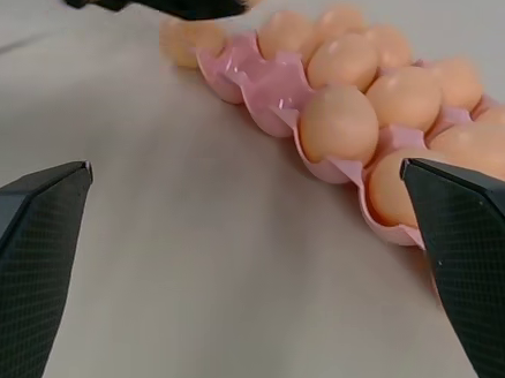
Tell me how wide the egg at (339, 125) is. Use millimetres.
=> 40 mm
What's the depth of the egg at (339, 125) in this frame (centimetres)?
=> 23.0 cm
